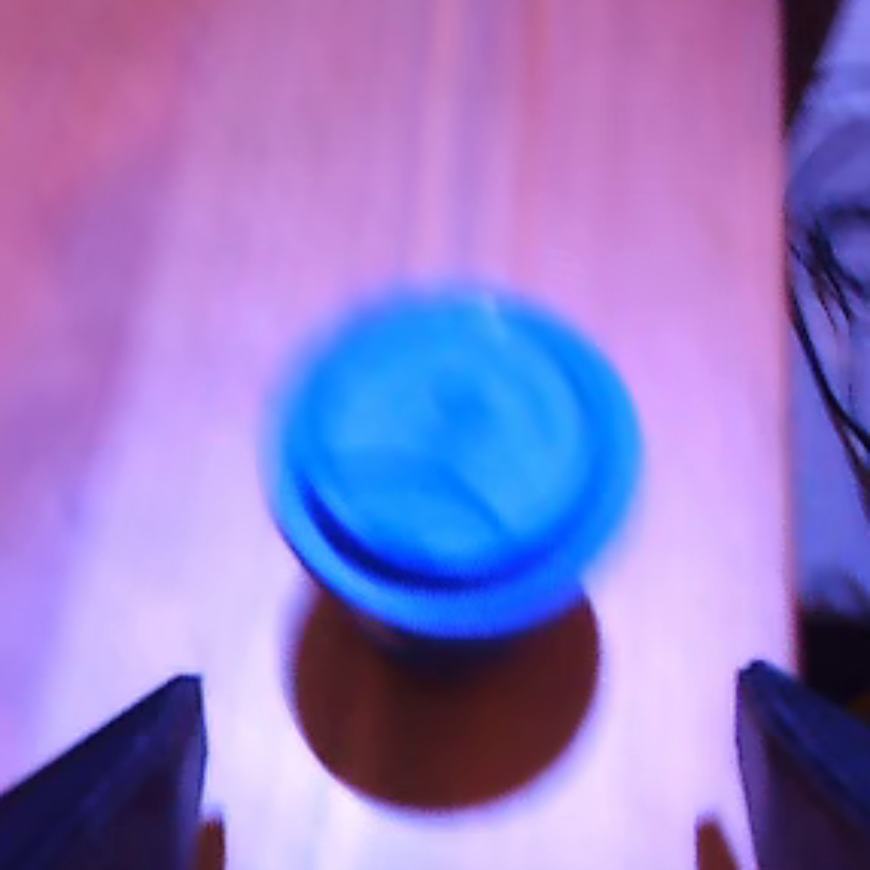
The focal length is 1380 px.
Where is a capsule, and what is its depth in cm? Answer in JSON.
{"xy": [451, 466], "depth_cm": 12.7}
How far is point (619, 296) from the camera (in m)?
0.187
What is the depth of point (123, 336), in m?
0.183
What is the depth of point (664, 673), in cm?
16.1
